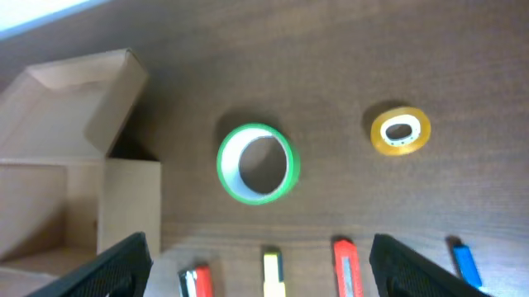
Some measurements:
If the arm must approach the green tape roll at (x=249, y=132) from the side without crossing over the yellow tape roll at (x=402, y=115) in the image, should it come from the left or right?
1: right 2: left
2: left
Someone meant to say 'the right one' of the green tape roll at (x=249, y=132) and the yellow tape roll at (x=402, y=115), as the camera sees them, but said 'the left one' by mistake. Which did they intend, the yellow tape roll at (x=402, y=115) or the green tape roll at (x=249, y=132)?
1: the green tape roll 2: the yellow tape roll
2: the yellow tape roll
